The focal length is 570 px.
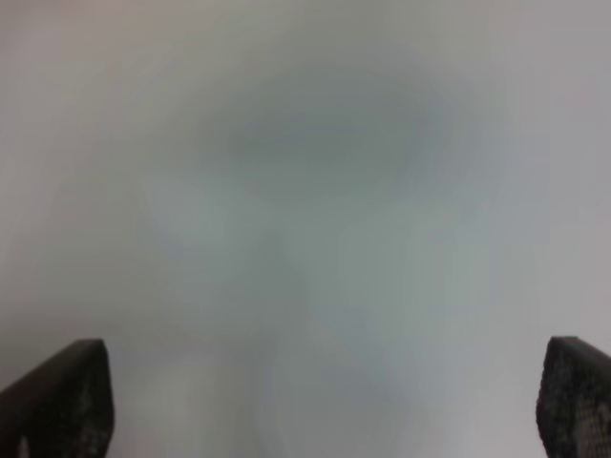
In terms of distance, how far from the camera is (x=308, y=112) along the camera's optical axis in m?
0.346

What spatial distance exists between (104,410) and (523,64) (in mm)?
328

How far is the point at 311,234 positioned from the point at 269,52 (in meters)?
0.121

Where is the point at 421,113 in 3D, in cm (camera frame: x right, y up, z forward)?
(7.1, 7.2, 34.6)

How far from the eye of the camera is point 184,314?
30.1cm

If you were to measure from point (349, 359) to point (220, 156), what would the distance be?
13.8 cm

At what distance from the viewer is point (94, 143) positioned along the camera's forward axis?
0.336 m

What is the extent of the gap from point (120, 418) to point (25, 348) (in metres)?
0.061

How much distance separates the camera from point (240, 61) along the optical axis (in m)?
0.355

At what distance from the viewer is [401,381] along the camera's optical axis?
29.0 cm

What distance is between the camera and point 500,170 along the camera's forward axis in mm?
334

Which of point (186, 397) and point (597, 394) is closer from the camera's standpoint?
point (597, 394)

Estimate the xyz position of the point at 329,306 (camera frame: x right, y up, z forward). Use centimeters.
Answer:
(1.4, -3.9, 30.5)

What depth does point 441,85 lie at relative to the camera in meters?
0.352

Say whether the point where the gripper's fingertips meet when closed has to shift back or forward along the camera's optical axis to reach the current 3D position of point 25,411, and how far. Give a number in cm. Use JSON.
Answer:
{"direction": "back", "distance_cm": 3.1}

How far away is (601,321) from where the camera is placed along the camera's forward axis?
0.301 m

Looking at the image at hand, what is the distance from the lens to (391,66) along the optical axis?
35.6 cm

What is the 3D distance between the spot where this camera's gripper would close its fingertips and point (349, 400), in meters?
0.175

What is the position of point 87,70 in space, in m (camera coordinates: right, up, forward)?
(-0.130, 0.098, 0.351)

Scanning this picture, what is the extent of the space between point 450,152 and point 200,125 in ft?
0.486

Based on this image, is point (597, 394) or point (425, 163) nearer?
point (597, 394)

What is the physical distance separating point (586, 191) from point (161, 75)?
0.839 ft

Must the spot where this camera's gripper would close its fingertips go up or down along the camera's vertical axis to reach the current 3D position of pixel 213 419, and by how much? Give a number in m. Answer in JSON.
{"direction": "down", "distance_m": 0.060}

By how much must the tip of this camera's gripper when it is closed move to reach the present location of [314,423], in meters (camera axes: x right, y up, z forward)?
(0.001, -0.062, 0.162)
